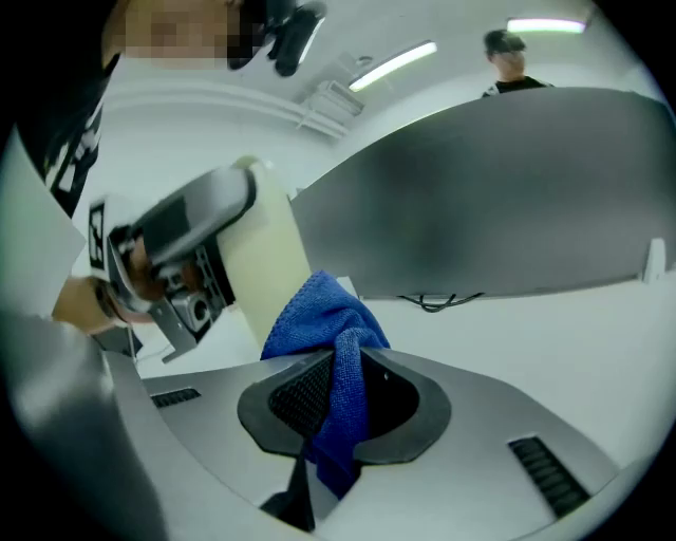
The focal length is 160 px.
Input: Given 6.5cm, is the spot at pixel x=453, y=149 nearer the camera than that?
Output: no
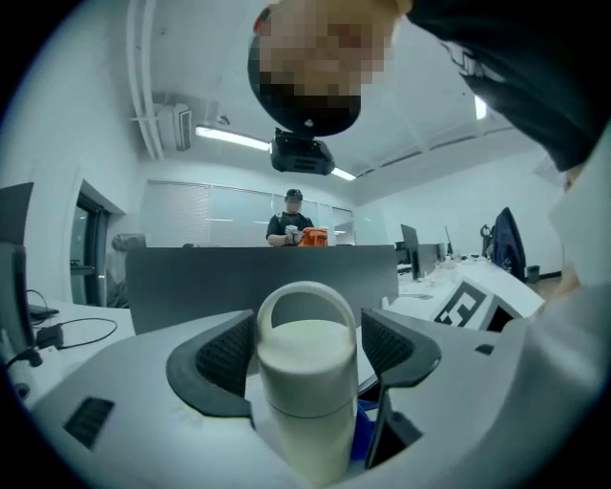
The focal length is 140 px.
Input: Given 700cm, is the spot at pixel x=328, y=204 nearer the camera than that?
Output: yes
